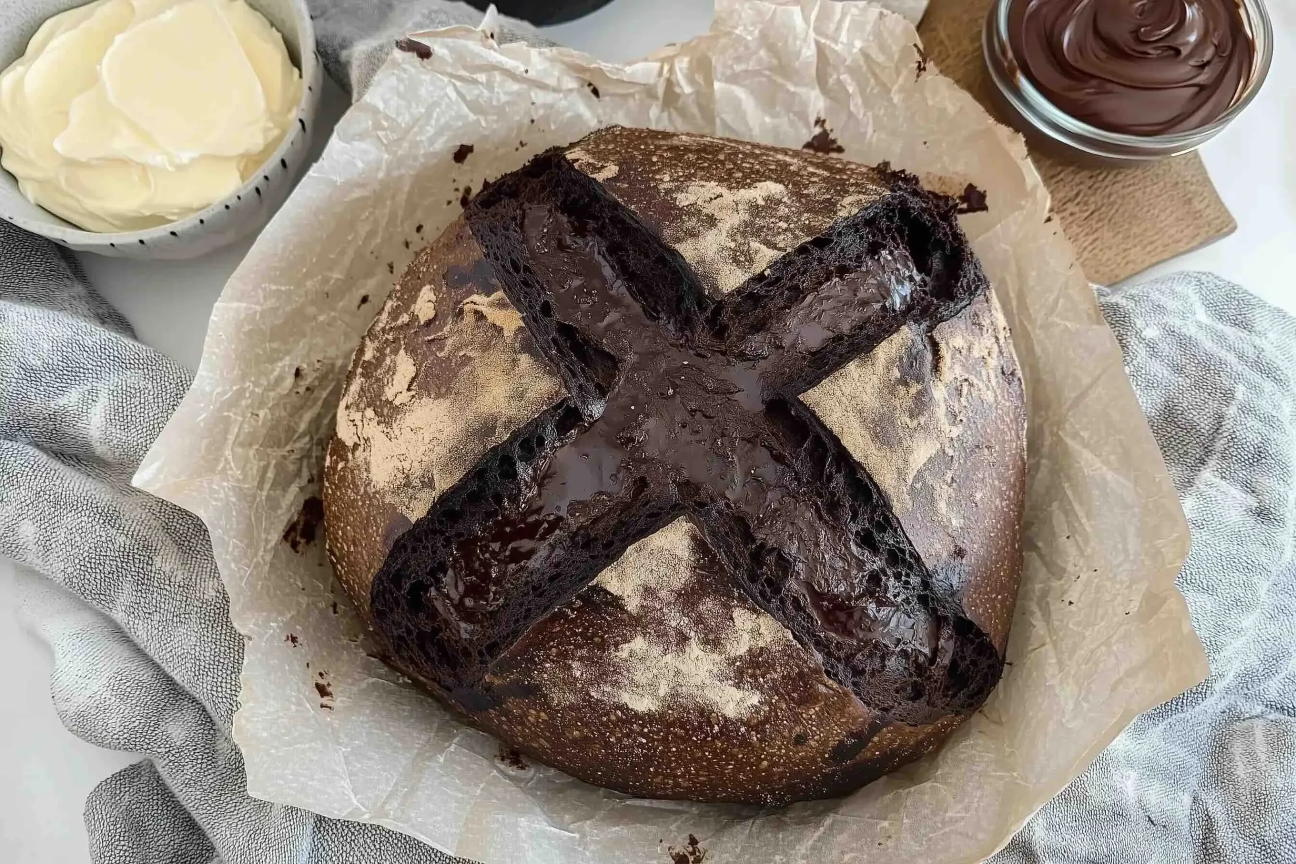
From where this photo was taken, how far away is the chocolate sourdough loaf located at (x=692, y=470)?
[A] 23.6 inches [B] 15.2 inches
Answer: B
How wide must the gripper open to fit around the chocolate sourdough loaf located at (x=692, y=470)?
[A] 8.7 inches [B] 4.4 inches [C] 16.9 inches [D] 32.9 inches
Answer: A
